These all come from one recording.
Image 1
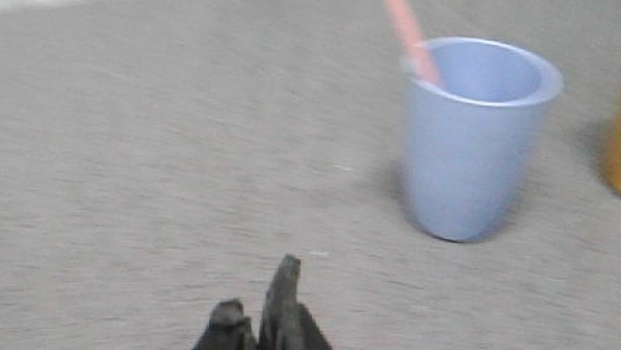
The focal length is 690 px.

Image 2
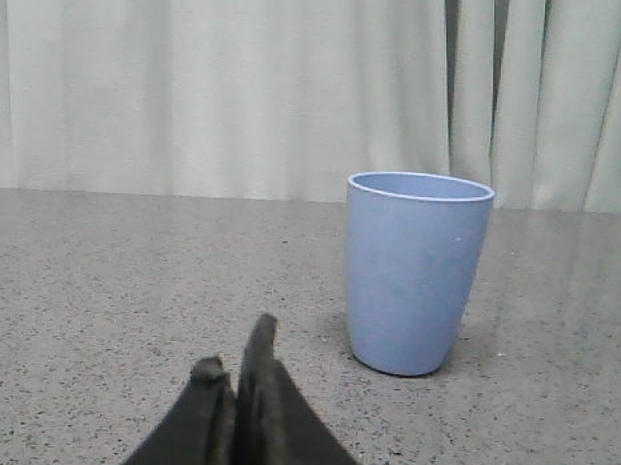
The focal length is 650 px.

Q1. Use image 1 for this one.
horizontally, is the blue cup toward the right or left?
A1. right

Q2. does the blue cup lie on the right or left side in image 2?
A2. right

